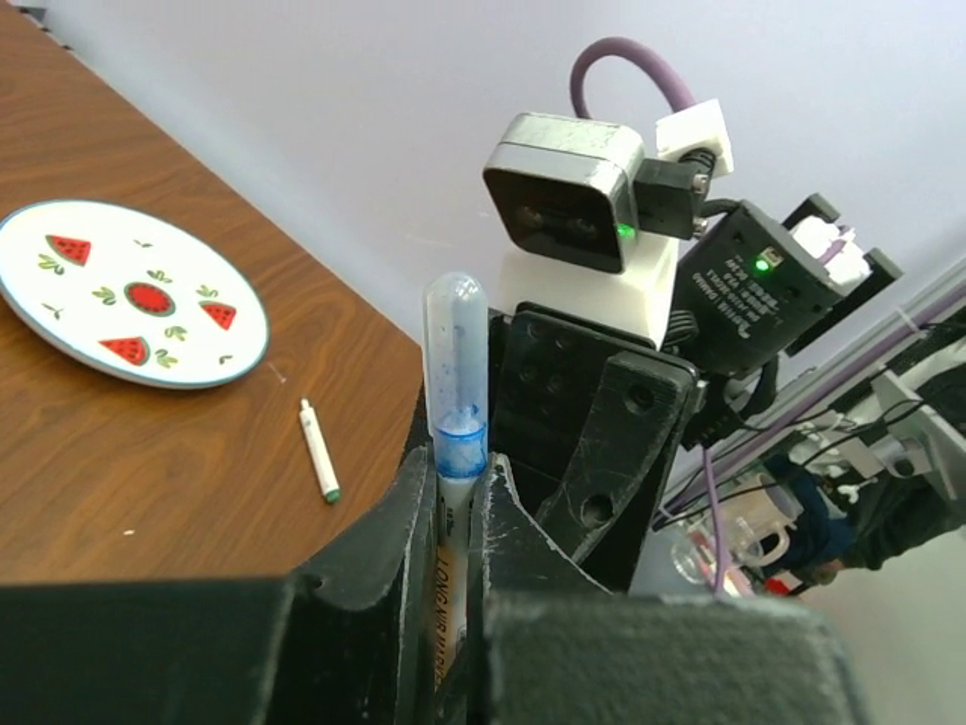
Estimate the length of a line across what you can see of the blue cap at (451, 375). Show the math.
Actual size ≈ 1.2 cm
Edge pixels: (424, 375), (486, 375)
Apparent size = 486 − 424 = 62 px
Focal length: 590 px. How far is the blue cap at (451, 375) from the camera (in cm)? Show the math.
Depth = focal length × actual size ÷ apparent size = 590 × 1.2 ÷ 62 = 11.4 cm
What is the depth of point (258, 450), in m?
0.473
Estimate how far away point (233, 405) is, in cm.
48.5
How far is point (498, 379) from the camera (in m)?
0.196
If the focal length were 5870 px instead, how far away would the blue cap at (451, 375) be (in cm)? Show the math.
Depth = focal length × actual size ÷ apparent size = 5870 × 1.2 ÷ 62 = 113.6 cm
